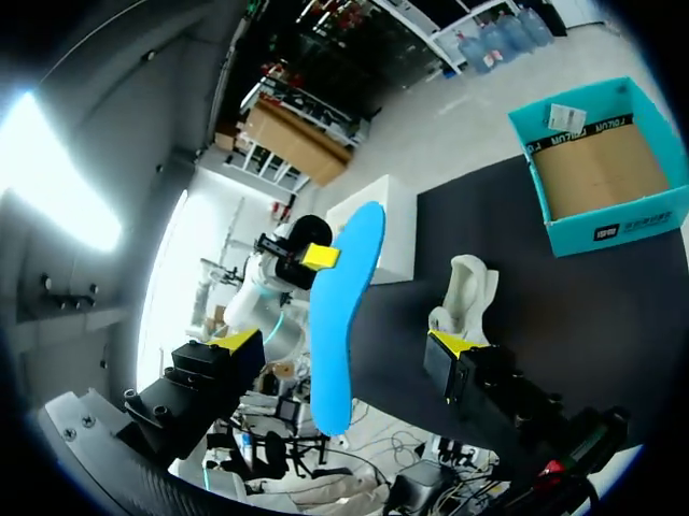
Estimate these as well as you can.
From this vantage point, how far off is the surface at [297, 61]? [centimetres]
Roughly 251.7 centimetres from the viewpoint.

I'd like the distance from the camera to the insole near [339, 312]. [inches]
The insole near [339, 312] sits about 7.8 inches away.

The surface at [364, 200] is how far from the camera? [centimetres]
80.6 centimetres from the camera.

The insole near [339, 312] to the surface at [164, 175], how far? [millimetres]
5521 millimetres or so.

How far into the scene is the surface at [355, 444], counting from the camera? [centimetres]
I'd estimate 138.5 centimetres.

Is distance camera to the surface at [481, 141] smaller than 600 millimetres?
No.

